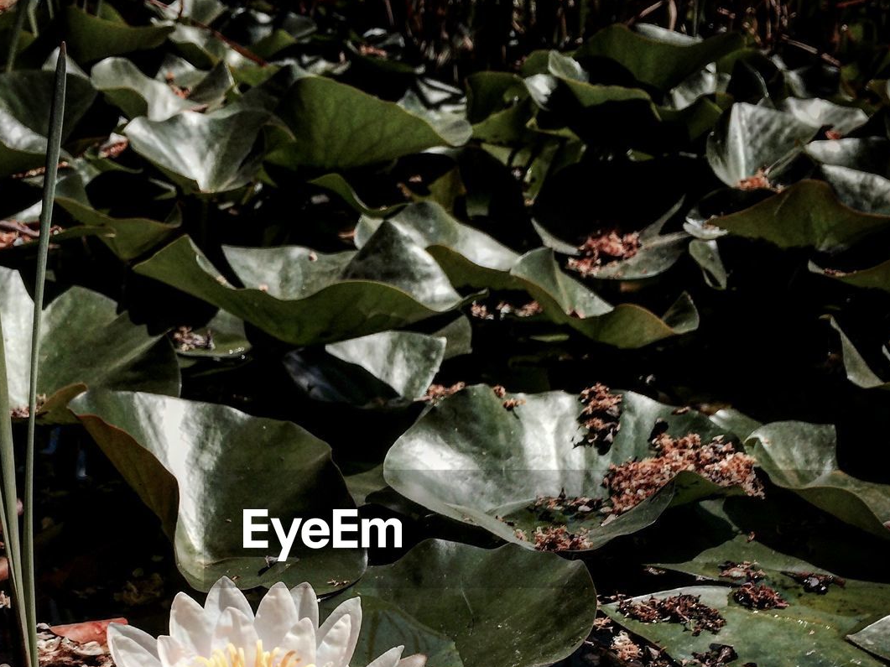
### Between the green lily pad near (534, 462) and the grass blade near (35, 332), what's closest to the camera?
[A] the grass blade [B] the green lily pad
[A] the grass blade

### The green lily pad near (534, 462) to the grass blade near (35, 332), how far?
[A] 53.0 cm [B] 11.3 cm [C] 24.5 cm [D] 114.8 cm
[C] 24.5 cm

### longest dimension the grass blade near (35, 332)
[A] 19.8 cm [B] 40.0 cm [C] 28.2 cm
[A] 19.8 cm

